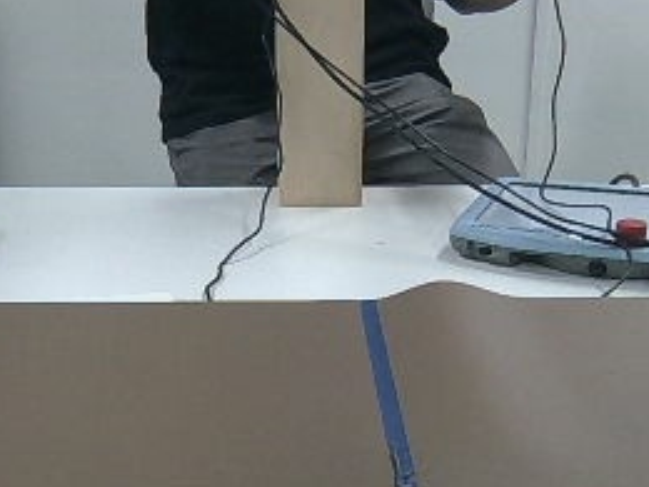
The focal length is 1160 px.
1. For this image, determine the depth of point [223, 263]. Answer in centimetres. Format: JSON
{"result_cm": 112.2}
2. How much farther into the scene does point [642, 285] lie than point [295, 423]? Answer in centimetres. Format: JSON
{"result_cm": 48.6}
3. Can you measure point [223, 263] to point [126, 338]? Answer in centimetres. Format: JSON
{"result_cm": 47.0}
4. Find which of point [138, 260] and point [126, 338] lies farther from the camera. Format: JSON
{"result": "point [138, 260]"}
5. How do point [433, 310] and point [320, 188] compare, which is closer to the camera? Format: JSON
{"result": "point [433, 310]"}
